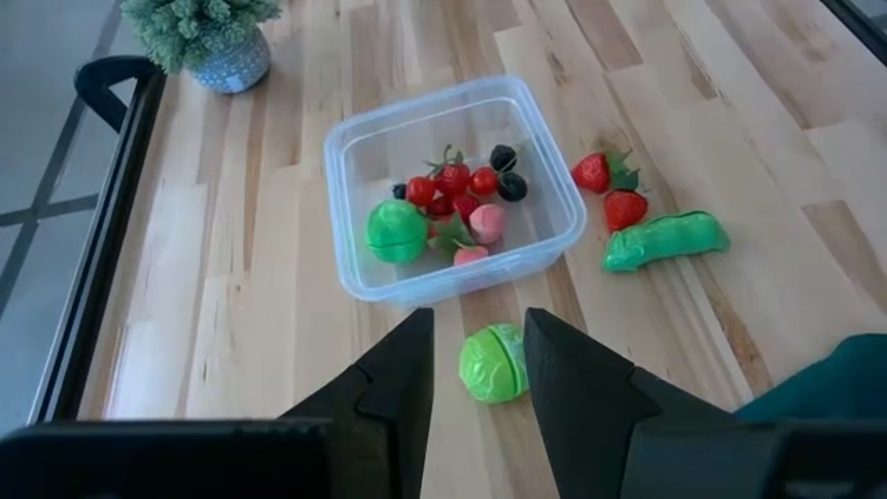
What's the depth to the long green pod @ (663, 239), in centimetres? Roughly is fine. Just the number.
32
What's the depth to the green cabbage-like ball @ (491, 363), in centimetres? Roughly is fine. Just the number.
29
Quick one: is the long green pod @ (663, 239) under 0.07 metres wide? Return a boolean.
True
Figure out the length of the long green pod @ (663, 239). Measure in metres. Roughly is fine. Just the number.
0.09
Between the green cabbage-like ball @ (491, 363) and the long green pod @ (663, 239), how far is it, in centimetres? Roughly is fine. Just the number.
16
